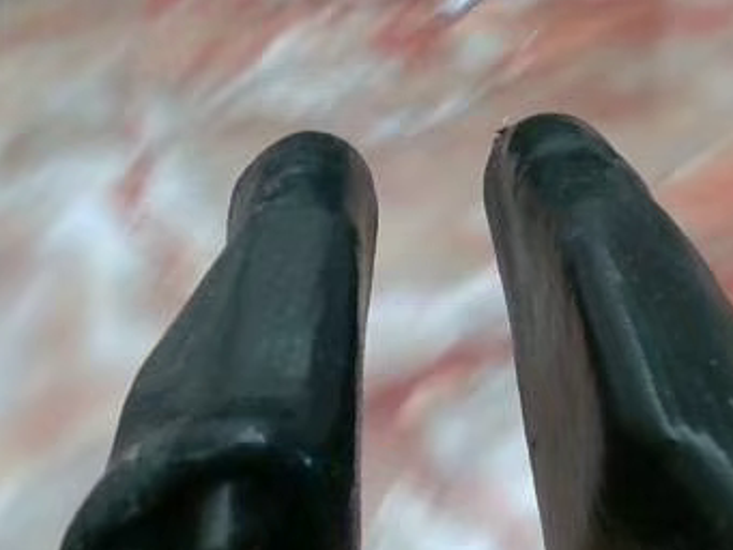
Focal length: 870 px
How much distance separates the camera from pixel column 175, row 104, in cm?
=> 50.2
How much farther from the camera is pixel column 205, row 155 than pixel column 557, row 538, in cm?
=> 36.7
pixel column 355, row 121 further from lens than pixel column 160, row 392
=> Yes
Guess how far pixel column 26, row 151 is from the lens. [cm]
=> 47.8
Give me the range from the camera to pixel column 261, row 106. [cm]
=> 48.4
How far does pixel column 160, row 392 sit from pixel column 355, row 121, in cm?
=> 39.6
